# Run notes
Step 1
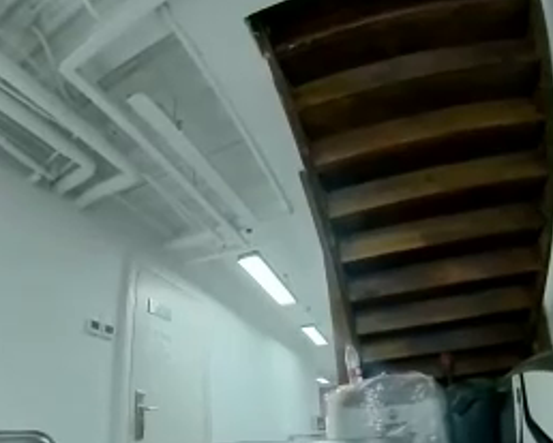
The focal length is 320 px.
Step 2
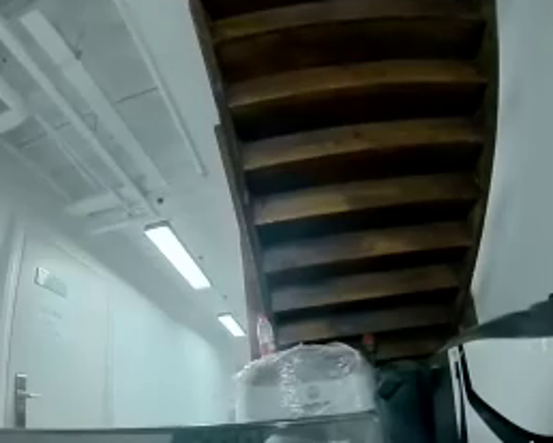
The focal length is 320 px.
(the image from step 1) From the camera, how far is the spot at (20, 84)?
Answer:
Its depth is about 1.23m.
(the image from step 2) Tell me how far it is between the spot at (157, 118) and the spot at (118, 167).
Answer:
Roughly 0.38m.
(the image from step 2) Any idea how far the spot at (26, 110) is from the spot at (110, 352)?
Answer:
1.80m or so.
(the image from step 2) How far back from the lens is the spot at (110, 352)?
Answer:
Maybe 2.18m.
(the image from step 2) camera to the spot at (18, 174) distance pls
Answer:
Looks like 1.76m.
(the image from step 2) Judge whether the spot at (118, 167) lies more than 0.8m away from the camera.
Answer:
Yes.
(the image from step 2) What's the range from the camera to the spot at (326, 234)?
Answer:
1.81m or so.
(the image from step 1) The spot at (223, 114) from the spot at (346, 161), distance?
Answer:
Somewhere around 0.78m.
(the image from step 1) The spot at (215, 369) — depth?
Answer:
Somewhere near 2.69m.
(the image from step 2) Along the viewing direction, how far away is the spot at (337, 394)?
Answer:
It's about 0.95m away.
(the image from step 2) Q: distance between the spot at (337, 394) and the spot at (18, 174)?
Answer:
Approximately 2.20m.
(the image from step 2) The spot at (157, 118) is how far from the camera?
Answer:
I'd estimate 1.98m.
